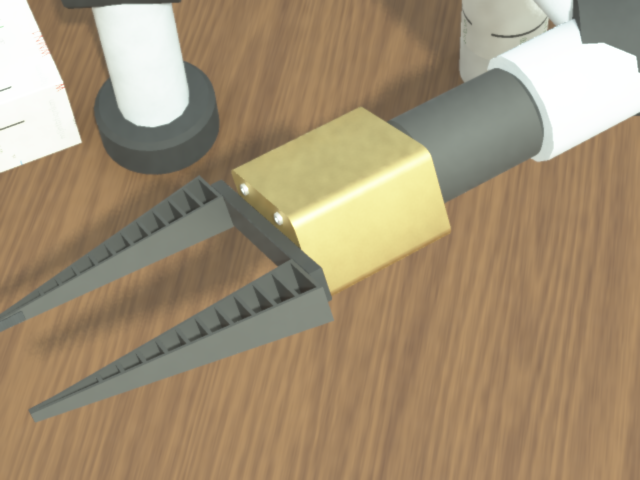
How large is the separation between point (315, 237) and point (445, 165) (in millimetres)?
67

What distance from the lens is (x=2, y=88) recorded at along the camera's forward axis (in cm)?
93.5

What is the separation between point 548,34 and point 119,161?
1.467 ft

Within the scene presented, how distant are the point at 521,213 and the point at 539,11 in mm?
136

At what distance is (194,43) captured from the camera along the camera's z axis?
1.040 m

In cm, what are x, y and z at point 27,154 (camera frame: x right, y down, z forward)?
(-20.6, -6.0, 97.6)

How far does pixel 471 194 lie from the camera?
947mm

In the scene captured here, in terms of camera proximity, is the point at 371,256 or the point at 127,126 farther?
the point at 127,126

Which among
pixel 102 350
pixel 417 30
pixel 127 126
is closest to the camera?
pixel 102 350

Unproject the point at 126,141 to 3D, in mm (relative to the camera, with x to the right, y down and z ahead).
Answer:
(-132, -67, 946)

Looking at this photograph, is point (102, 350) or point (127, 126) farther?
point (127, 126)

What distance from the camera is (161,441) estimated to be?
0.853 m

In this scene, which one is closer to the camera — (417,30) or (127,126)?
(127,126)

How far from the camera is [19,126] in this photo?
3.122ft

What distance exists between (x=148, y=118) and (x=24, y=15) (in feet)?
0.398

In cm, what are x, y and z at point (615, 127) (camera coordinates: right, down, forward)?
(20.8, -7.9, 97.3)

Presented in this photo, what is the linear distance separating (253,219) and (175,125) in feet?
1.312

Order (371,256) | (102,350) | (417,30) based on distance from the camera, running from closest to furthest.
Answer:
(371,256) < (102,350) < (417,30)

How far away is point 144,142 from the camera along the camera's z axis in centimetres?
94.3

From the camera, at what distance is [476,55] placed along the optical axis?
3.170ft

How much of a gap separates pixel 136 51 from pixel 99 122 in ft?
0.289

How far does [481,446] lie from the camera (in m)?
0.840

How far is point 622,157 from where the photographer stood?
37.71 inches
